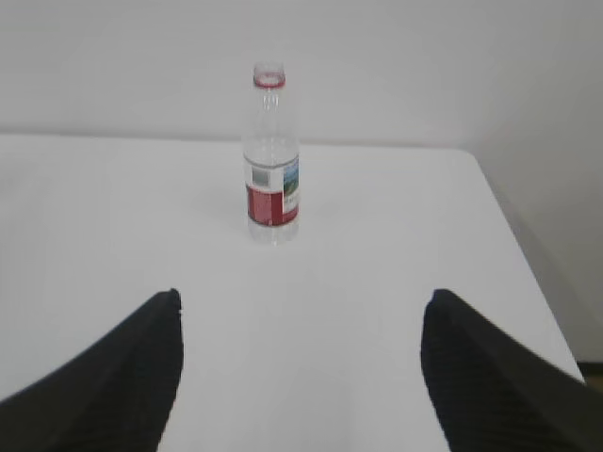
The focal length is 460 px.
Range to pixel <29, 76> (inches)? Around 27.4in.
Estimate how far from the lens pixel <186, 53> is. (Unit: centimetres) Its depth is about 66.6cm.
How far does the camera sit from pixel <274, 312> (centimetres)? It's roughly 48.5cm from the lens.
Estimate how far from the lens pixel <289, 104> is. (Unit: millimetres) I'd estimate 714mm.
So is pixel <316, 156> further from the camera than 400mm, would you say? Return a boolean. true
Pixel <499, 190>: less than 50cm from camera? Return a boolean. false
